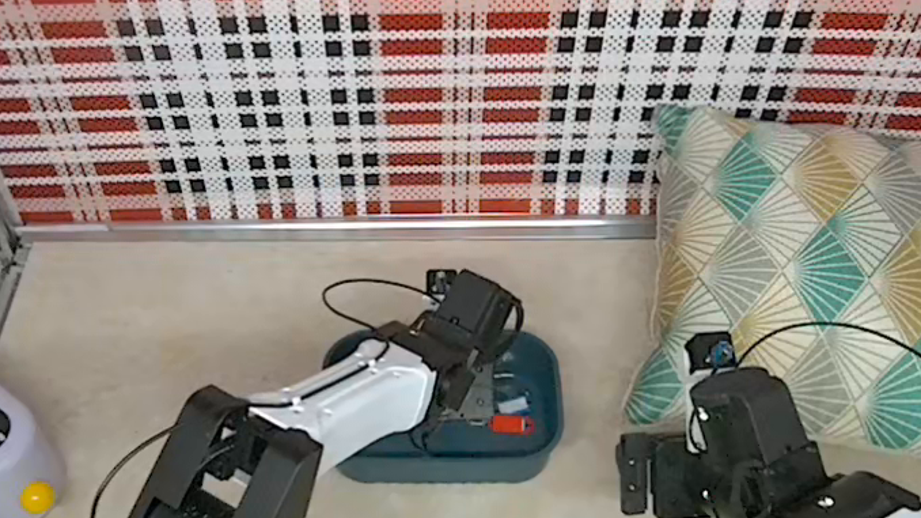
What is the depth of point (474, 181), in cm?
127.1
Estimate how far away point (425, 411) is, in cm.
78.0
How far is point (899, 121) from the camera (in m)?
1.165
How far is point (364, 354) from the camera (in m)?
0.751
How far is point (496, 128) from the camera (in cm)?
120.0
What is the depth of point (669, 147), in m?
1.148
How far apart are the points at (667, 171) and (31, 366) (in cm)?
75.6
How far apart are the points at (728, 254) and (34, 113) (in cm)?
80.1
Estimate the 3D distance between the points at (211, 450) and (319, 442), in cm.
6.7
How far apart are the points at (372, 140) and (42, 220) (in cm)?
44.1
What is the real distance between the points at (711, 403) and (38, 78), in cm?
84.1
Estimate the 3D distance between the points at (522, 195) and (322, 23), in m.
0.348
